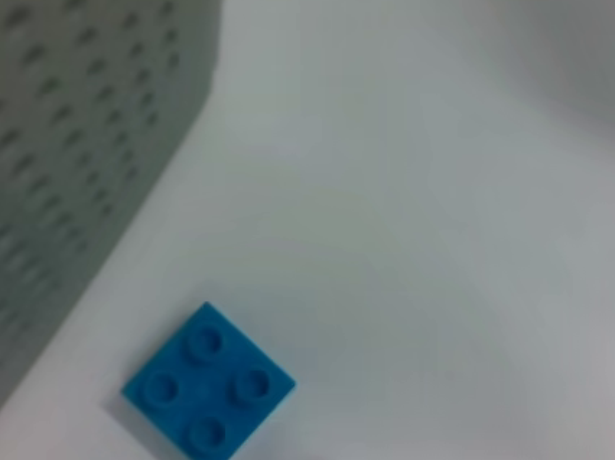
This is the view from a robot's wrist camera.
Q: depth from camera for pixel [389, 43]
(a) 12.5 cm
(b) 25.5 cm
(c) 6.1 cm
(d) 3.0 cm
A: b
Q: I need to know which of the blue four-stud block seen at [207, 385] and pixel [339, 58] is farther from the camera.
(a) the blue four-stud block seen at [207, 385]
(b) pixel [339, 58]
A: b
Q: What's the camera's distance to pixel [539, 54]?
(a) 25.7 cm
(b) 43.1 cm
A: a
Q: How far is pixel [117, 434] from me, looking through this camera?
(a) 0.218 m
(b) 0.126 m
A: a
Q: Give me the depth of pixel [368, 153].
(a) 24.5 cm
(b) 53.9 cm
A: a
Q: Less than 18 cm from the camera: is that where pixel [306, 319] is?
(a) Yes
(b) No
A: b
